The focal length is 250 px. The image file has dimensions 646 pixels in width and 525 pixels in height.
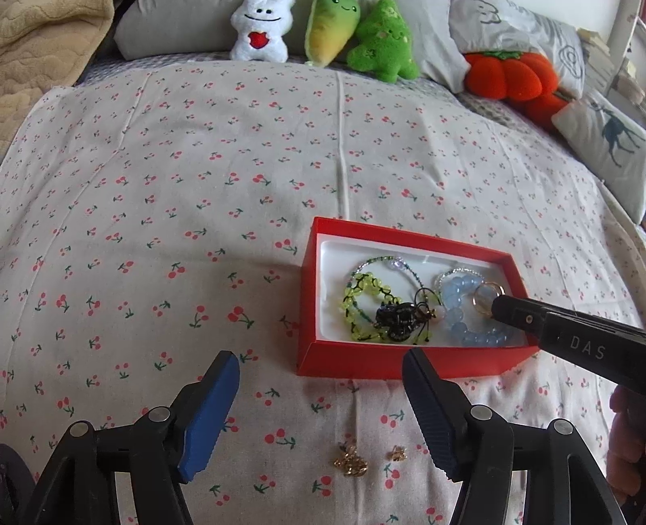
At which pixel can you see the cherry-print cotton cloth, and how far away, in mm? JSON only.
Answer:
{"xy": [162, 202], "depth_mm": 256}

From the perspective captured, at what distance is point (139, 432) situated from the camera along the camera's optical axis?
6.1cm

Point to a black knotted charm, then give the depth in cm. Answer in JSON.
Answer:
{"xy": [394, 319], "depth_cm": 17.5}

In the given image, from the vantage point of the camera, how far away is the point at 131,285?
19.9cm

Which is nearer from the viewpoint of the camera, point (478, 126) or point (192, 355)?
point (192, 355)

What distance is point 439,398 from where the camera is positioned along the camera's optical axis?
7.9cm

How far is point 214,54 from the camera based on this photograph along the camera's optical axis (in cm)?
51.2

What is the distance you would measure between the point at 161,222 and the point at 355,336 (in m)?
0.199

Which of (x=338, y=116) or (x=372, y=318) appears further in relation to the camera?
(x=338, y=116)

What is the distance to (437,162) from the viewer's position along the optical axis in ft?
1.194

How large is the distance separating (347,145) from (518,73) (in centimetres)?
66.4

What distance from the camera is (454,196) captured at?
0.332 meters

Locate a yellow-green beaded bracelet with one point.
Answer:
(359,299)

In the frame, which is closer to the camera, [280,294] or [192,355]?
[192,355]

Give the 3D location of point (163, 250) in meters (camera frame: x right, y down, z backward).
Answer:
(-0.134, -0.017, -0.223)

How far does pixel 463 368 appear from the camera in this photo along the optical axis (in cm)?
18.8

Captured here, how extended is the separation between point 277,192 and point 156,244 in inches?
4.98

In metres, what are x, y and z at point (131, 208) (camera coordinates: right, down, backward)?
(-0.191, -0.063, -0.246)

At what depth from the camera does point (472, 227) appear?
1.016ft

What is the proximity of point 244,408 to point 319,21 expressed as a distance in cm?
64.5

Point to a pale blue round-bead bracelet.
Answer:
(456, 307)
